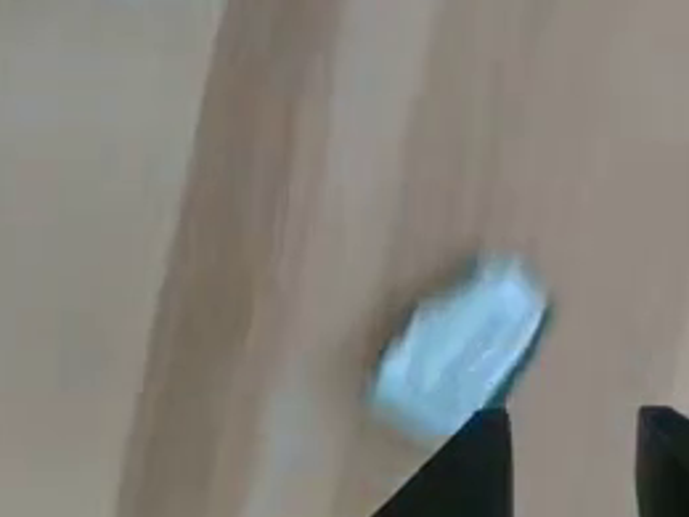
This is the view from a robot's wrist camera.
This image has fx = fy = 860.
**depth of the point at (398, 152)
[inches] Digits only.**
7.8

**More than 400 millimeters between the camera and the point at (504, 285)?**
No

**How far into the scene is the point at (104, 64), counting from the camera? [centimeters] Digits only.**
17.9

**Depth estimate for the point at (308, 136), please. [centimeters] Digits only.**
19.2

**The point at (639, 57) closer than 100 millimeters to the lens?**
No

